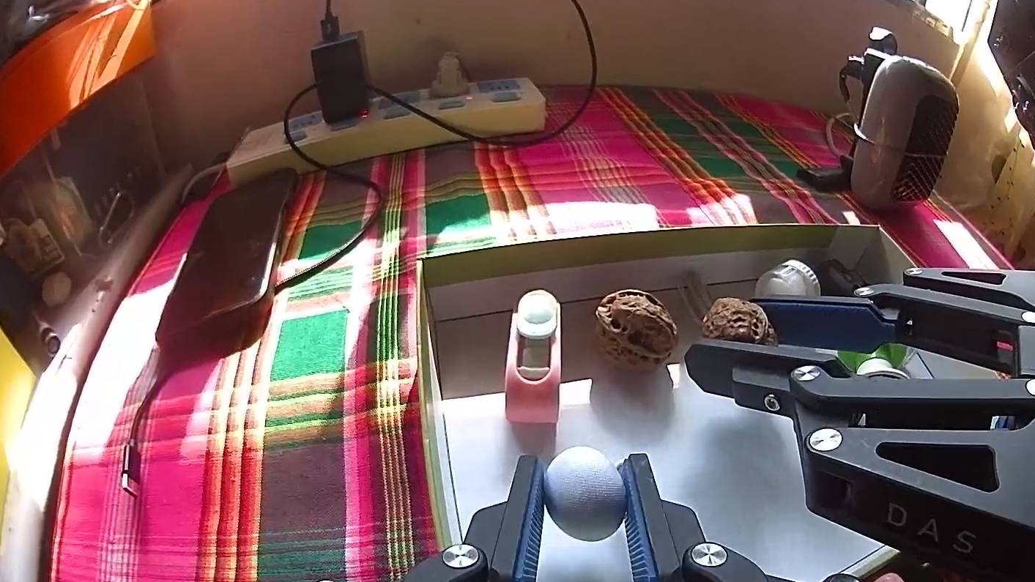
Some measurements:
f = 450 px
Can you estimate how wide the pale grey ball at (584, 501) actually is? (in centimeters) about 2.5 centimeters
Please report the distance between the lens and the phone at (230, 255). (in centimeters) about 19.3 centimeters
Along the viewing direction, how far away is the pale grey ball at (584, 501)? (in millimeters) about 109 millimeters
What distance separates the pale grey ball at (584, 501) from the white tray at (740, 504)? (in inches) about 2.6 inches
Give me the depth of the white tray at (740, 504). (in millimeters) about 144 millimeters
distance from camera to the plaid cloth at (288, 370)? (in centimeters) about 16.4 centimeters
